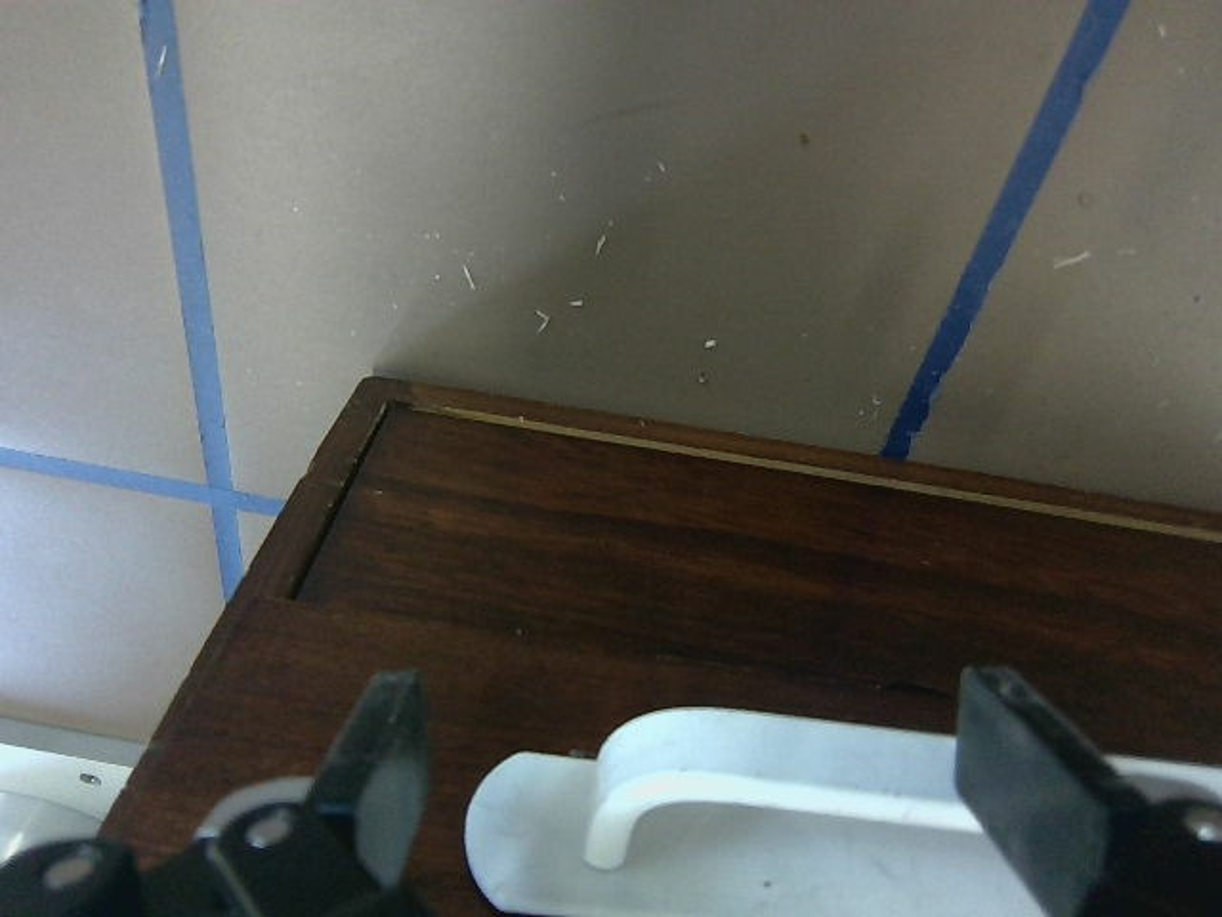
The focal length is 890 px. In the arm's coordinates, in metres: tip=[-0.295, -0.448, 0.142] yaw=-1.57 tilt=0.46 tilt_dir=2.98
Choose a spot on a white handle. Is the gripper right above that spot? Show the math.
White handle: pixel (802, 774)
Going straight down, the gripper lands at: (709, 287)
Gap right in the image ≈ 0.022 m
Gap up in the image ≈ -0.018 m
Image right, in the arm's axes = (cos(yaw), sin(yaw)) = (cos(-1.57), sin(-1.57)) = (0.001, -1.000)
Image up, in the arm's axes = (-sin(yaw), cos(yaw)) = (1.000, 0.001)
Move = gap right * image right + gap up * image up = 0.022 * (0.001, -1.000) + (-0.018) * (1.000, 0.001) = (-0.018, -0.022) m
New position = tip + move = (-0.295, -0.448) + (-0.018, -0.022) = (-0.313, -0.470) m
Length of the move = sqrt((-0.018)^2 + (-0.022)^2) = 0.028 m
Lined up (within 0.02 m)? 0.028 >= 0.02, so no
